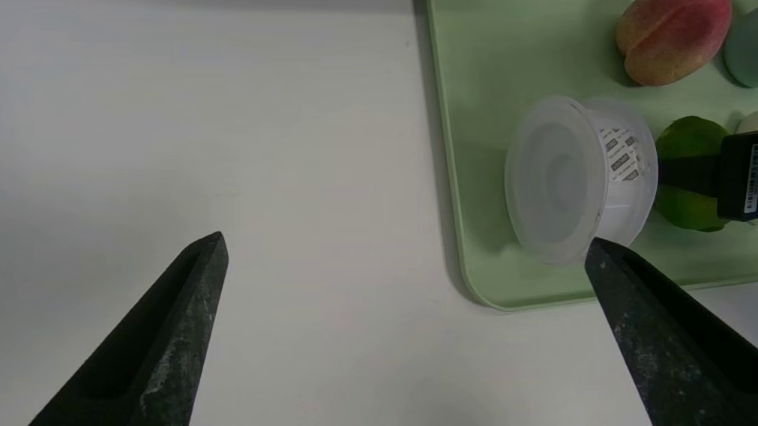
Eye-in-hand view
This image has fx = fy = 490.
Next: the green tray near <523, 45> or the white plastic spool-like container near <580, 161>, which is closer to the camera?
white plastic spool-like container
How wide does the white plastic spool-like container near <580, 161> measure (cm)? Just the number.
9.8
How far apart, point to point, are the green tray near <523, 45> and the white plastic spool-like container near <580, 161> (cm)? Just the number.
15.3
